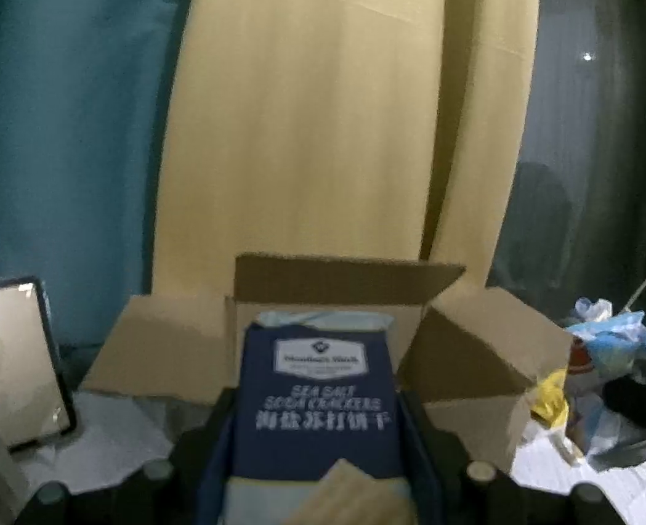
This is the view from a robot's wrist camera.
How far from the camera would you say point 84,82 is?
12.1 inches
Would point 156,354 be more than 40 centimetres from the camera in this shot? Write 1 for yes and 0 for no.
0
